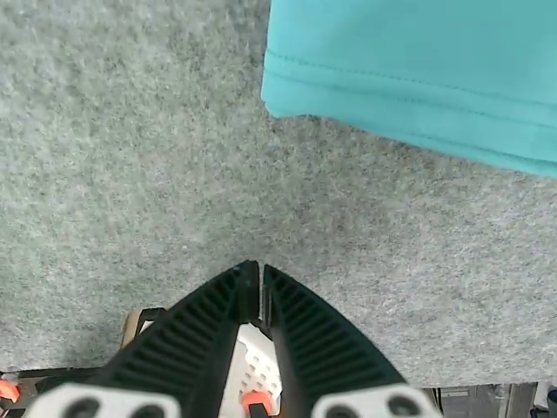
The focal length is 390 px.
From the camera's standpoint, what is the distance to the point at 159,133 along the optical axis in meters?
0.192

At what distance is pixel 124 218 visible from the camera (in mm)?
219

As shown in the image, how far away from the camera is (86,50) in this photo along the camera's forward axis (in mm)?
174

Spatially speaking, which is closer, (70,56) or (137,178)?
(70,56)

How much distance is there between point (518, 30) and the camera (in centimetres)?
12.2

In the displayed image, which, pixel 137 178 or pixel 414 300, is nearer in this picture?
pixel 137 178

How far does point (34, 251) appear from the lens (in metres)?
0.235

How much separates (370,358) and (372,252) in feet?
0.444

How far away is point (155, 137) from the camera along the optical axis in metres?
0.193

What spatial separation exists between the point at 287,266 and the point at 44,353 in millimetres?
196

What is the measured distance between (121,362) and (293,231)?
0.140 m

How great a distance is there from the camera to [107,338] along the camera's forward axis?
10.60 inches

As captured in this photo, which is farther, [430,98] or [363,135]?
[363,135]

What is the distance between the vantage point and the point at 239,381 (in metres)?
0.252

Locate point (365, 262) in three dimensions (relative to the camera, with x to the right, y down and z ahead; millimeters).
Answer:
(45, 30, 224)

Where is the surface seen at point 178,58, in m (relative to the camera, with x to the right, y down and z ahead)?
(-0.048, -0.067, 0.174)

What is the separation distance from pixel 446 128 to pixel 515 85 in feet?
0.080
